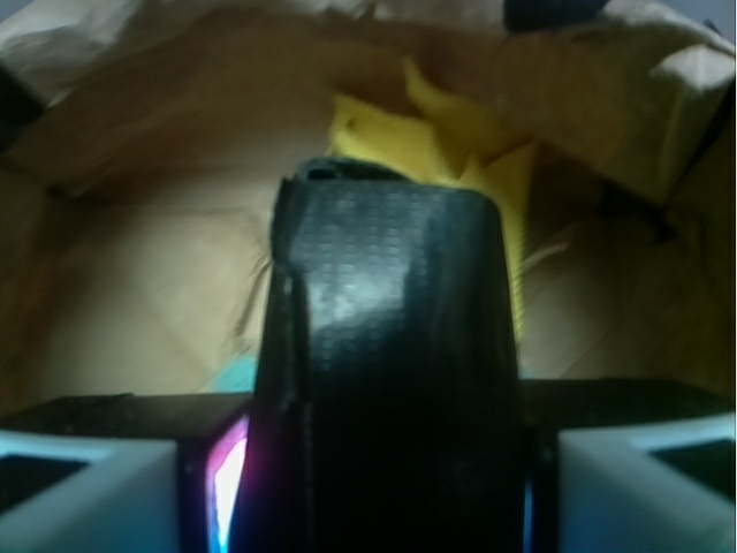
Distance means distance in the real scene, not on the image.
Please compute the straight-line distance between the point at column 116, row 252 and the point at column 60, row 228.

Close to 3.1 centimetres.

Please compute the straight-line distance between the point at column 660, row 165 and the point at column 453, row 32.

Close to 6.2 centimetres.

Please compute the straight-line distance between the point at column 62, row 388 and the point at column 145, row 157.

Close to 11.0 centimetres.

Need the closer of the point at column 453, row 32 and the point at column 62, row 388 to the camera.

The point at column 453, row 32, it seems.

